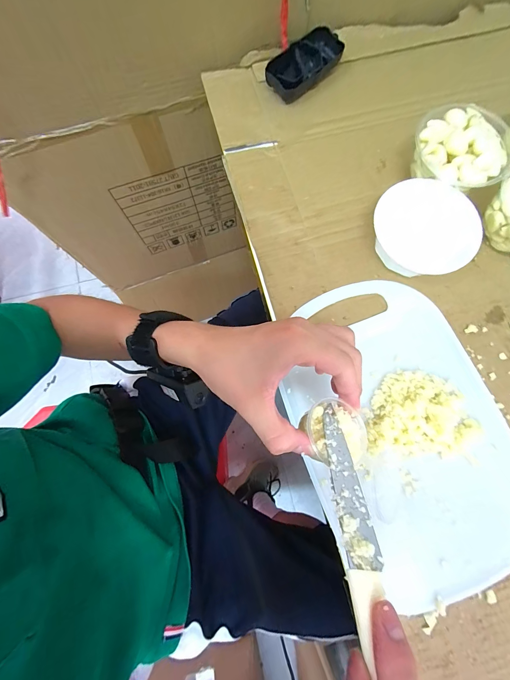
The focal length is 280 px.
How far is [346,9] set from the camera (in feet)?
1.307

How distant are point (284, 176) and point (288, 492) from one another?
91.2cm

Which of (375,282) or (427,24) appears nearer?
(375,282)

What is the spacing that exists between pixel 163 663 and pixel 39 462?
89.7cm

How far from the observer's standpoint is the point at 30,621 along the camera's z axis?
204 millimetres

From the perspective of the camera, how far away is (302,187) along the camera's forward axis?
362 mm

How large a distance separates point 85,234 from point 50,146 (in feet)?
0.626

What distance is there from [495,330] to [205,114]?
0.525 metres

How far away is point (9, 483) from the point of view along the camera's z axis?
0.232 m

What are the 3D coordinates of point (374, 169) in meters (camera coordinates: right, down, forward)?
(0.158, -0.224, 0.367)

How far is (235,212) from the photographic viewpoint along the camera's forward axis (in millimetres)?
710

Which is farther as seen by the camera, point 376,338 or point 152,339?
point 376,338

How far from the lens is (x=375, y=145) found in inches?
14.74

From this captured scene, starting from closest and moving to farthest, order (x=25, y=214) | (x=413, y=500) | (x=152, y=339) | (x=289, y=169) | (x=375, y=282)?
(x=152, y=339) → (x=413, y=500) → (x=375, y=282) → (x=289, y=169) → (x=25, y=214)

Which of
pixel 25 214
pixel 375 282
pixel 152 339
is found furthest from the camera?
pixel 25 214

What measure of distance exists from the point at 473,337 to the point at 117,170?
59.7 cm

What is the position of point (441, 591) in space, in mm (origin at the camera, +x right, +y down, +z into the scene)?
(175, 236, 253)

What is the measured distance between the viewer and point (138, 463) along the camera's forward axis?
359 millimetres

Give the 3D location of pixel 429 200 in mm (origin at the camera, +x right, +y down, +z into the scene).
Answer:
(193, -153, 305)

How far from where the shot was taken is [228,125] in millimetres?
387

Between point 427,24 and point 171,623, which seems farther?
point 427,24

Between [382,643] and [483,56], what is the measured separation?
2.244ft

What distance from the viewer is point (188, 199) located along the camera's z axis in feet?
2.020
